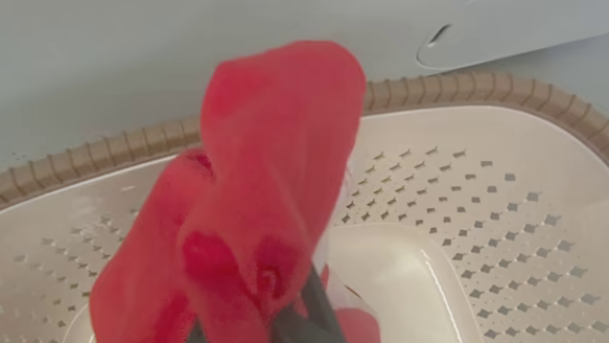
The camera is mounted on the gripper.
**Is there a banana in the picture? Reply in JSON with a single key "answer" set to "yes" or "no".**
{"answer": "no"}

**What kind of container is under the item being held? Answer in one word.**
basket

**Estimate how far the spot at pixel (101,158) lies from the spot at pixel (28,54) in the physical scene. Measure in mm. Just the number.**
51

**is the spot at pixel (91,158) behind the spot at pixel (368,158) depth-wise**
no

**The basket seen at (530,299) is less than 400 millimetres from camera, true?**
yes

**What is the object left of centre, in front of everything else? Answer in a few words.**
a bunched-up red cloth

